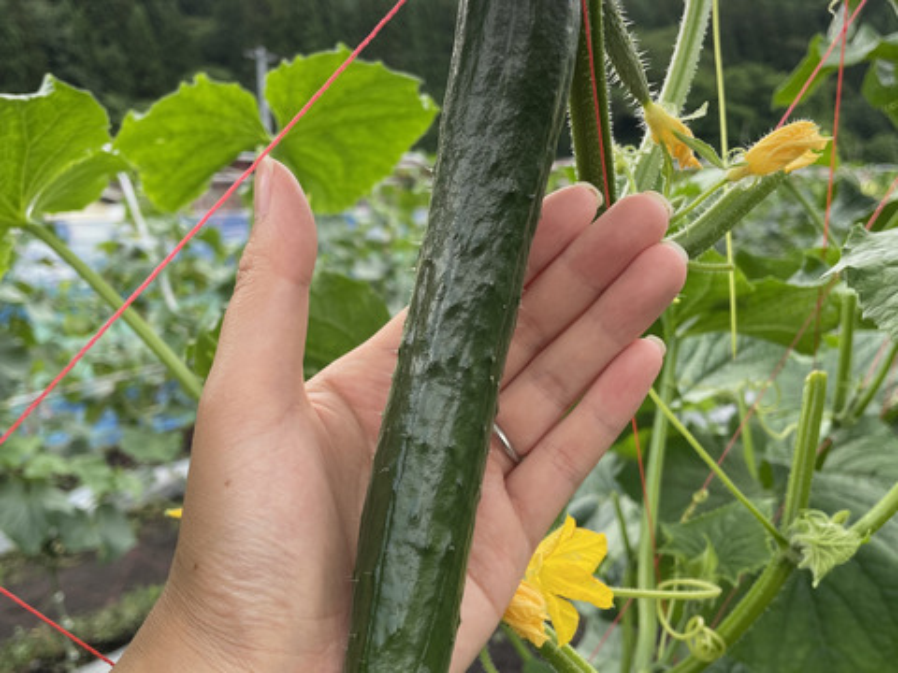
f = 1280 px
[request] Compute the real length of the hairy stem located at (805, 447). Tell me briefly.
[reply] The span of the hairy stem located at (805, 447) along its longest direction is 6.1 cm.
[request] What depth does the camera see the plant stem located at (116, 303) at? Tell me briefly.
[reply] Measured from the camera, the plant stem located at (116, 303) is 57.3 cm away.
